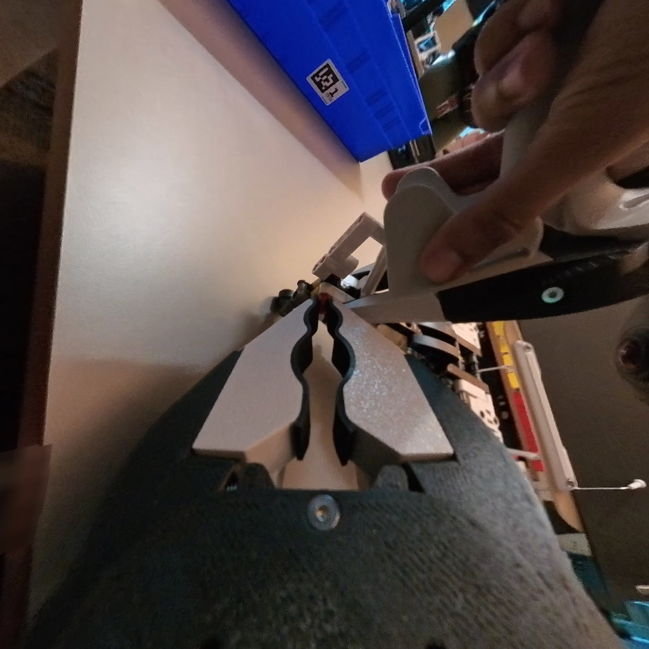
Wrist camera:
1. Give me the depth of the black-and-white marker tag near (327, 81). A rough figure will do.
The black-and-white marker tag near (327, 81) is at a depth of 29 cm.
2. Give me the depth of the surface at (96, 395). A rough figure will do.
The surface at (96, 395) is at a depth of 9 cm.
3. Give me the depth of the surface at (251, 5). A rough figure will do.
The surface at (251, 5) is at a depth of 22 cm.
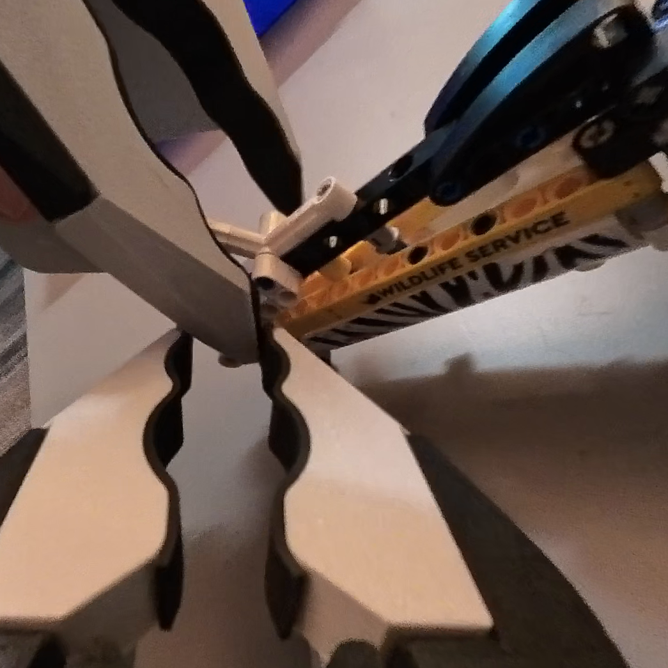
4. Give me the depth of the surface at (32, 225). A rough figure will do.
The surface at (32, 225) is at a depth of 11 cm.
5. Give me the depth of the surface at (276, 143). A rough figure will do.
The surface at (276, 143) is at a depth of 15 cm.
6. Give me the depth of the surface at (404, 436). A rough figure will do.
The surface at (404, 436) is at a depth of 10 cm.
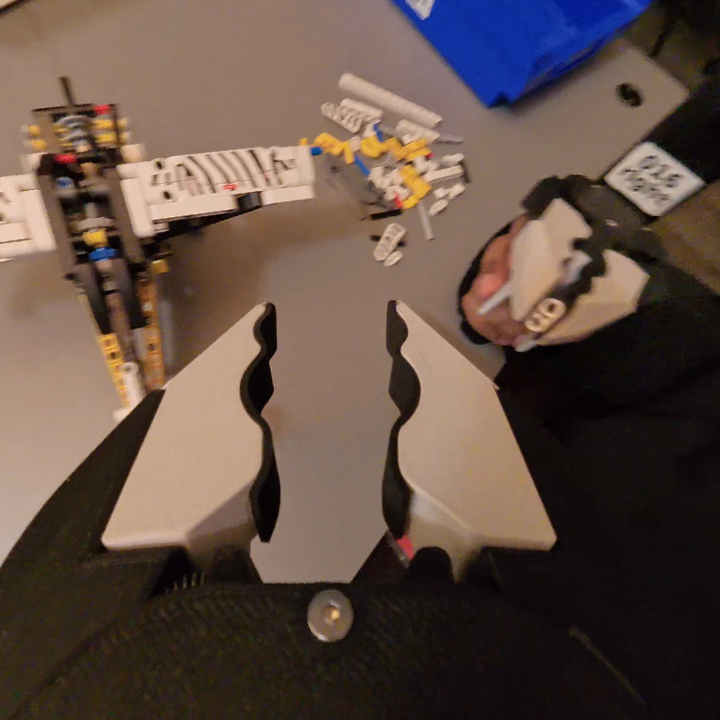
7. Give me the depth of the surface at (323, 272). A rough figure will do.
The surface at (323, 272) is at a depth of 32 cm.
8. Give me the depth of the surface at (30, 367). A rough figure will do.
The surface at (30, 367) is at a depth of 25 cm.
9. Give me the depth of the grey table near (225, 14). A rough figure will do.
The grey table near (225, 14) is at a depth of 35 cm.
